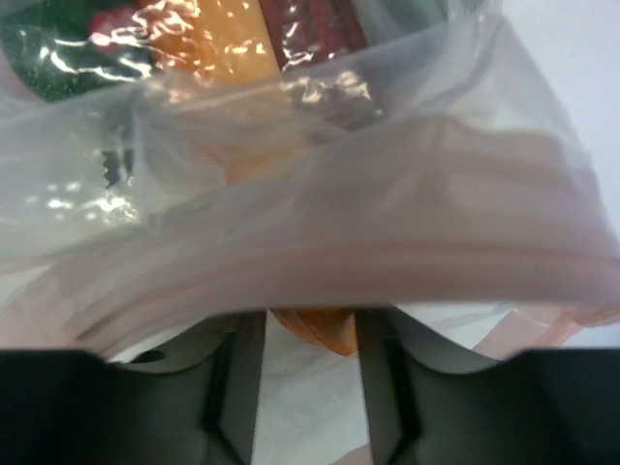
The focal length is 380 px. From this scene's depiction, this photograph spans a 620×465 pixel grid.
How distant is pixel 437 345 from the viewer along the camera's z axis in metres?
0.081

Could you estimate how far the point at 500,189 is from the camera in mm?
282

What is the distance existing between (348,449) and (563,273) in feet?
0.661

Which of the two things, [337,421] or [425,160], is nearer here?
[337,421]

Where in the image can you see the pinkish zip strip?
(387, 262)

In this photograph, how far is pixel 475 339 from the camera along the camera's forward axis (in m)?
0.226

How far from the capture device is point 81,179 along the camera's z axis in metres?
0.213

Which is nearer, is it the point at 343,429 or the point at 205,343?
the point at 205,343

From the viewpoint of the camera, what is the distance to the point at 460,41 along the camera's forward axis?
0.846 ft

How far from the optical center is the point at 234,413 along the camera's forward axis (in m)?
0.084

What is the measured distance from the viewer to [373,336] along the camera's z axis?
96 mm

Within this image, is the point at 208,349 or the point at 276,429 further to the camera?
the point at 276,429

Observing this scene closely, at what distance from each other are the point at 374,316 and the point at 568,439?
0.238ft

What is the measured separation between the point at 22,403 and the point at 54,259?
0.215m

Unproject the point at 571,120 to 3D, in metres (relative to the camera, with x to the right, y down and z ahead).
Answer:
(0.167, -0.075, 0.243)

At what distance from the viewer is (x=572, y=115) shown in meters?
0.243

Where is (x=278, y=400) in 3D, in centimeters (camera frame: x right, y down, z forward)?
(-1.5, 7.1, 16.4)

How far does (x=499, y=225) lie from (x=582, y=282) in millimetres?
71
